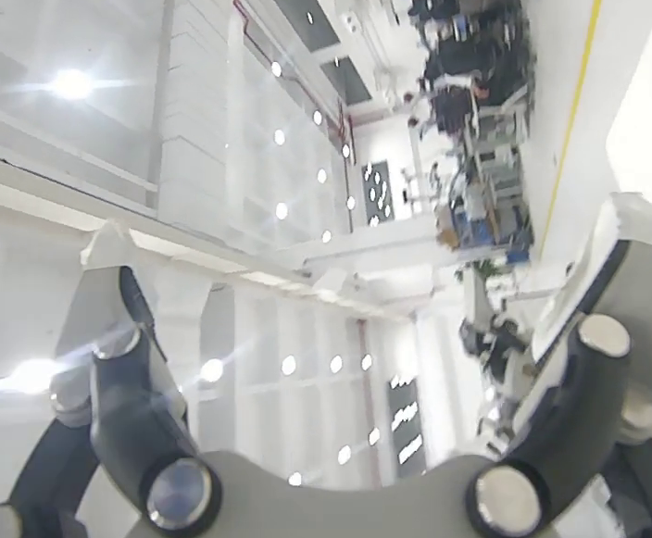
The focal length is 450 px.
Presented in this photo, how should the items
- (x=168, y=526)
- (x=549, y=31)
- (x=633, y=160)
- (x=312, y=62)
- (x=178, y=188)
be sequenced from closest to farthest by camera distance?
(x=168, y=526) < (x=633, y=160) < (x=549, y=31) < (x=178, y=188) < (x=312, y=62)

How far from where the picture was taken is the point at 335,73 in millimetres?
6793

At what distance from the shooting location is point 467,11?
3973 mm

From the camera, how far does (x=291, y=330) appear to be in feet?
19.704

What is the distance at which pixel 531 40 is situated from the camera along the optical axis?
13.787 ft

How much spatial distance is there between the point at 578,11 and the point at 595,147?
93.9 cm

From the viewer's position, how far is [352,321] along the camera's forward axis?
7.275m

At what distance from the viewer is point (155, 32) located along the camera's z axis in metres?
4.296

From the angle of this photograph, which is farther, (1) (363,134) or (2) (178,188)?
(1) (363,134)

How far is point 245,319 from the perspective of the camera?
17.341 feet

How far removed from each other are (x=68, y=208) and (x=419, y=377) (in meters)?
5.282

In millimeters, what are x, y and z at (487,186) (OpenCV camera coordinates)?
(2166, -1084, 5708)

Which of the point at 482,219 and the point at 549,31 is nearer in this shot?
the point at 549,31

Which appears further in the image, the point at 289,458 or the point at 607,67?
the point at 289,458

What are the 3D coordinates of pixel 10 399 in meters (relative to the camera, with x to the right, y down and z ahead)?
(-2.137, 0.893, 3.100)

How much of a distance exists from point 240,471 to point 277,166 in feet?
20.207

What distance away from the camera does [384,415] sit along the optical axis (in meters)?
7.021

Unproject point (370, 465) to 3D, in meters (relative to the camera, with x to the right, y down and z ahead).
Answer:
(0.712, 2.881, 7.043)

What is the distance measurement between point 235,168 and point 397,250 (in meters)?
2.408

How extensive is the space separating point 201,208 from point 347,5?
3.549 m

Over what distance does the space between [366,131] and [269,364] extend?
13.100 feet

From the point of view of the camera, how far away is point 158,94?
429.5 centimetres

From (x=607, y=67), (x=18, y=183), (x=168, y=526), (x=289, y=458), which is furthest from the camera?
(x=289, y=458)
